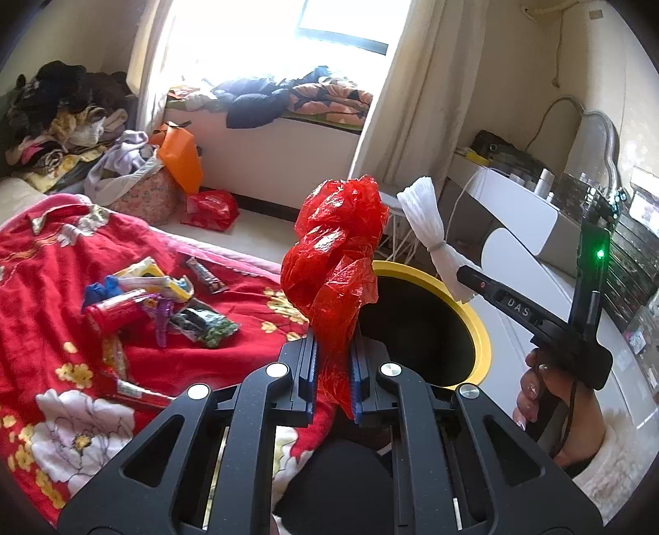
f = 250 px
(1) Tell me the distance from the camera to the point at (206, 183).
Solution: The z-distance from the camera to the point at (206, 183) is 149.7 centimeters.
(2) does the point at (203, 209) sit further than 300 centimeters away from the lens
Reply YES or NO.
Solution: NO
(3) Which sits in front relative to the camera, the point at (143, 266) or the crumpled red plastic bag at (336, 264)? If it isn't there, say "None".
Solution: Comparing the point at (143, 266) with the crumpled red plastic bag at (336, 264), the nearer to the camera is the crumpled red plastic bag at (336, 264).
